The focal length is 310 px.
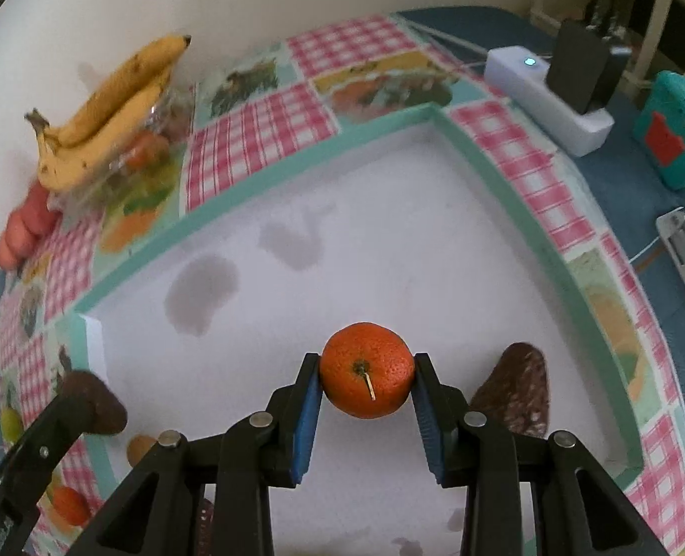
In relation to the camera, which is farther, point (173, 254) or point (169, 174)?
point (169, 174)

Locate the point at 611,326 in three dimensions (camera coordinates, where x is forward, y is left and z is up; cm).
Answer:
(11.6, -14.4, -2.6)

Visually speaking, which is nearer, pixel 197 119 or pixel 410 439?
pixel 410 439

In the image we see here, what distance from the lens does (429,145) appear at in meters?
0.17

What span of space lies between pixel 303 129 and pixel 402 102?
0.07 meters

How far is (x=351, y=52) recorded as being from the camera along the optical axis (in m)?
0.24

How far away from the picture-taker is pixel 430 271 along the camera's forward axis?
0.14 metres

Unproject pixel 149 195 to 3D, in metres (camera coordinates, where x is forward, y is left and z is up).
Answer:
(0.217, 0.166, 0.070)

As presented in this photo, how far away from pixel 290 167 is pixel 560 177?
0.16 m

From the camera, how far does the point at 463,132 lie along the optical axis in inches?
5.33

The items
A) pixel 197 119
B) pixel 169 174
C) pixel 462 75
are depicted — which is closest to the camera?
pixel 462 75

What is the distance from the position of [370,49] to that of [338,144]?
178 mm

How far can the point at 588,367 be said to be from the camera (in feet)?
0.34

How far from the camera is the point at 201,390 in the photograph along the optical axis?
5.80 inches

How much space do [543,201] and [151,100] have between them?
313 mm

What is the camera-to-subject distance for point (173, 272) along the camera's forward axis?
0.18m

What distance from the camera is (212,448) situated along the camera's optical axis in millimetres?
69

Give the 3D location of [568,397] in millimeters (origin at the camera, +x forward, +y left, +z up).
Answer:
(109, -107, -57)

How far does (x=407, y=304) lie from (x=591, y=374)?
3.88 inches

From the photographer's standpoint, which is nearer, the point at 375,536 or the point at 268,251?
the point at 375,536

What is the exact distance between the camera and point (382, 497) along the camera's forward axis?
113 mm

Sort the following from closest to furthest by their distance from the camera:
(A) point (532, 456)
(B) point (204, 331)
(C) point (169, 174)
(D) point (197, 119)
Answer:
(A) point (532, 456) < (B) point (204, 331) < (C) point (169, 174) < (D) point (197, 119)

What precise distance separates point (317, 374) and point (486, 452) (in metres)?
0.06
